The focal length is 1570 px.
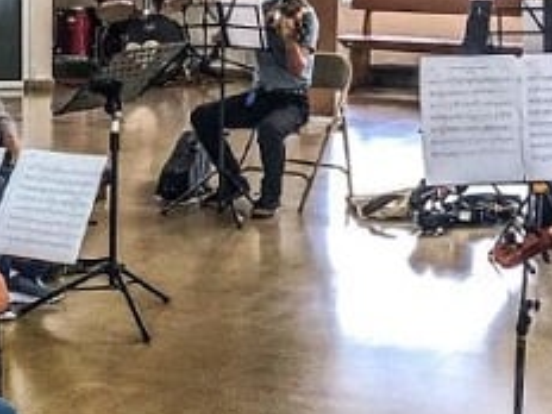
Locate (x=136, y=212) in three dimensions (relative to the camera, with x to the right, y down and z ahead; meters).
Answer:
(-0.63, 0.03, 7.09)

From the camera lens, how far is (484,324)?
5.39m

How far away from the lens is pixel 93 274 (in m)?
5.46

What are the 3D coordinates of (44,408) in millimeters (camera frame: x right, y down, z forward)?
(-646, 562, 4340)

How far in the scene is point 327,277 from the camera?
601 cm

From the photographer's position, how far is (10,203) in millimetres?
3777

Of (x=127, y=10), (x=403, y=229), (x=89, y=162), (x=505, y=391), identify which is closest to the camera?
(x=89, y=162)

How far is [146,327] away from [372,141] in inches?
177

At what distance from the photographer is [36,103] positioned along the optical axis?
35.2ft

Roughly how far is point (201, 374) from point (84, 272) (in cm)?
123

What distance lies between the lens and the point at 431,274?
241 inches

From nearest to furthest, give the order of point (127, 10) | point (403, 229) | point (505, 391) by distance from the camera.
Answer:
point (505, 391)
point (403, 229)
point (127, 10)

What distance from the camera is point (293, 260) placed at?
247 inches

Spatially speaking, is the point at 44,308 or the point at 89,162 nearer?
the point at 89,162

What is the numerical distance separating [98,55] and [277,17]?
4.79 metres

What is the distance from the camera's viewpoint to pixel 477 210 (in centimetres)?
703

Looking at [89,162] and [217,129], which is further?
[217,129]

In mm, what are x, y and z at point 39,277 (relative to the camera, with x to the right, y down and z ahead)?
(-871, 259, 5742)

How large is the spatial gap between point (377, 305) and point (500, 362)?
2.49ft

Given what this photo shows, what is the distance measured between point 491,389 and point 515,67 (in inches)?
51.9

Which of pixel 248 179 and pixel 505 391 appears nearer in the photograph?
pixel 505 391

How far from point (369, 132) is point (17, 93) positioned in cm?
271

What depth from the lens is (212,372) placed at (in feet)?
15.5
